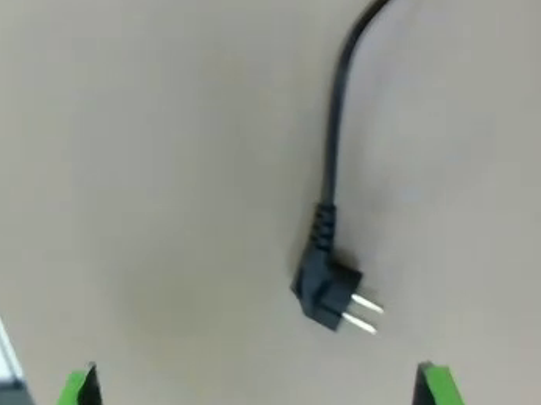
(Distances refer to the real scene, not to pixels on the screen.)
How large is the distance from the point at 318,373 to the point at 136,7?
9.35 inches

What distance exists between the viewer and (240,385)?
0.329m

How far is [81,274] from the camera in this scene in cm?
31.8

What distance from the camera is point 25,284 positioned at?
0.319m

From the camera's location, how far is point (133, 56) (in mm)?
302

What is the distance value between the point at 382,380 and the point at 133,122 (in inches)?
8.34

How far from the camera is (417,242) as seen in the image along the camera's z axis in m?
0.317

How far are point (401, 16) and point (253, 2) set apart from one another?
83 mm

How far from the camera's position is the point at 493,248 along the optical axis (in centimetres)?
31.8

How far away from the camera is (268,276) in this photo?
1.048ft

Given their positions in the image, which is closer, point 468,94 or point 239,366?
point 468,94

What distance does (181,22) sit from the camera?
0.300 meters

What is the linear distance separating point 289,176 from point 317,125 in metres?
0.032

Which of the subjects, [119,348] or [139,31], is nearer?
[139,31]

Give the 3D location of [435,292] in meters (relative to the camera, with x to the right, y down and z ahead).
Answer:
(0.097, 0.052, 0.321)

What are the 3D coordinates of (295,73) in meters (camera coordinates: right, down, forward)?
(0.014, -0.070, 0.304)

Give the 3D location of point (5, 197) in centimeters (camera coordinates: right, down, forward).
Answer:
(-15.7, -0.4, 31.1)

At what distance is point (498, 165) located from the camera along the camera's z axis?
1.021 feet

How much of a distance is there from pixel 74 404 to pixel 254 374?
22.2cm

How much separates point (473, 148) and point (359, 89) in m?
0.074

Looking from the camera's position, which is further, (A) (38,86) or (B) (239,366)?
(B) (239,366)
